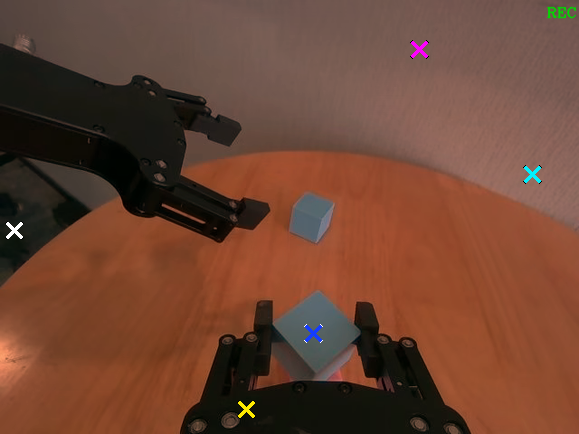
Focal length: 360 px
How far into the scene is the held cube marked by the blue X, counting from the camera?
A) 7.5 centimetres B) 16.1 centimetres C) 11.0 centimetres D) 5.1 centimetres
B) 16.1 centimetres
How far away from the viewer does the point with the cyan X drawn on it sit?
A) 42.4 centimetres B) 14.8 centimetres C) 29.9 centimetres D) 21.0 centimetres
A) 42.4 centimetres
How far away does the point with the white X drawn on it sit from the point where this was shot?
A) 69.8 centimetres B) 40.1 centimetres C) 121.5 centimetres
C) 121.5 centimetres
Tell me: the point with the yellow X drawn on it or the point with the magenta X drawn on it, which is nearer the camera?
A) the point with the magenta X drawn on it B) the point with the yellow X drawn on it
B) the point with the yellow X drawn on it
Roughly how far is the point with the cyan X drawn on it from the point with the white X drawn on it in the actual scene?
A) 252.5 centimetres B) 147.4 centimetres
B) 147.4 centimetres
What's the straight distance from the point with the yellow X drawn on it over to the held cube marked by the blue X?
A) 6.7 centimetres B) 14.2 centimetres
A) 6.7 centimetres
